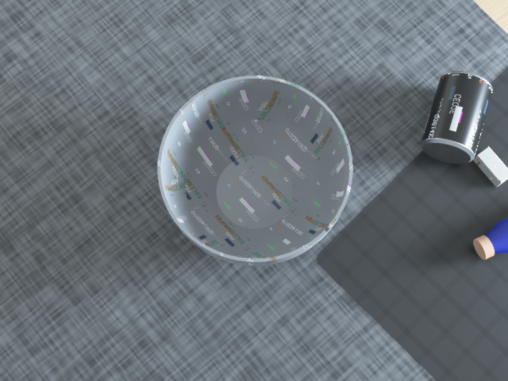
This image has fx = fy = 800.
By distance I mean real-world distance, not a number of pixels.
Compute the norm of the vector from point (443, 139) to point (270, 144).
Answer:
Approximately 235mm.
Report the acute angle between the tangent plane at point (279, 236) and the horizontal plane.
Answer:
Approximately 41°.
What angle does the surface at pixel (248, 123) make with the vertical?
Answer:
Approximately 44°.
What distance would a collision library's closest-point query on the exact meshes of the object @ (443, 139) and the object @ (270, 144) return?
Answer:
Approximately 124mm.
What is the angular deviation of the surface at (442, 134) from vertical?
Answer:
Approximately 63°.
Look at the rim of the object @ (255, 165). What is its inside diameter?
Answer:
Approximately 235mm.
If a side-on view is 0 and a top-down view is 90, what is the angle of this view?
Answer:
Approximately 74°.
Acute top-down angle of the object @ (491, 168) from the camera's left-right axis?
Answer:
Approximately 53°.
